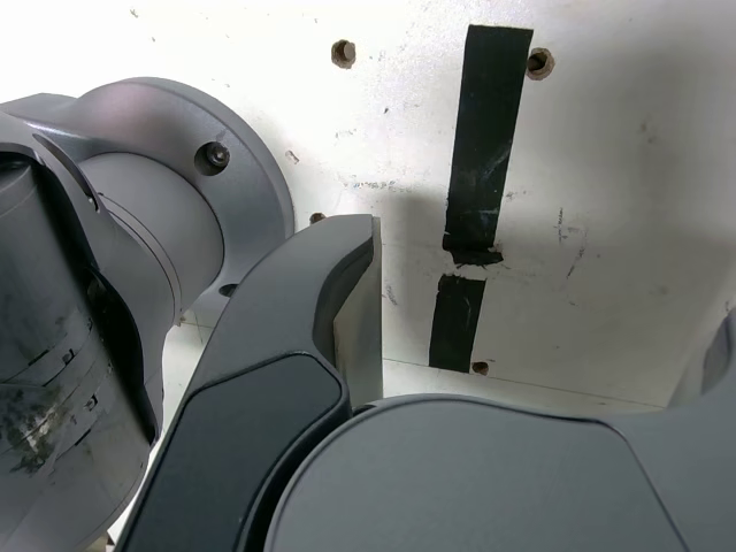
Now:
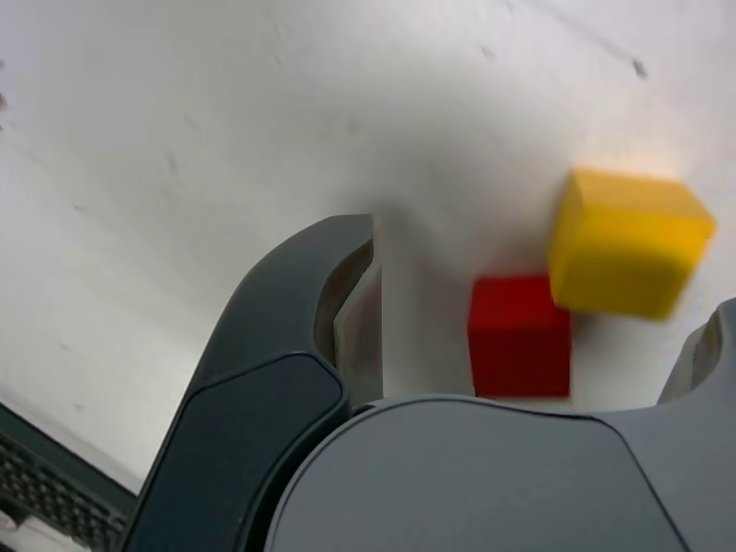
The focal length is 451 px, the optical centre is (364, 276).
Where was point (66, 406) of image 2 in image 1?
out of view
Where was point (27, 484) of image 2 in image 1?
out of view
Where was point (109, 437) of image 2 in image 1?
out of view
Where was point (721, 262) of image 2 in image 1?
out of view
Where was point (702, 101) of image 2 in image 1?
out of view
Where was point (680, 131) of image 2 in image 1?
out of view
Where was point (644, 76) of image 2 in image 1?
out of view
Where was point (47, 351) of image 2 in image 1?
out of view
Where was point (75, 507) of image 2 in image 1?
out of view
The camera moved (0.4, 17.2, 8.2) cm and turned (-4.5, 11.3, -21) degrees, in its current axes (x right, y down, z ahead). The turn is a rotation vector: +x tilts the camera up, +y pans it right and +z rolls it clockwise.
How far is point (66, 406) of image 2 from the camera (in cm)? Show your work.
Match in image 1: out of view, so can't triangulate
Estimated depth ≈ 36.4 cm
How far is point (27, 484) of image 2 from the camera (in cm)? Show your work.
Match in image 1: out of view, so can't triangulate
Estimated depth ≈ 41.7 cm
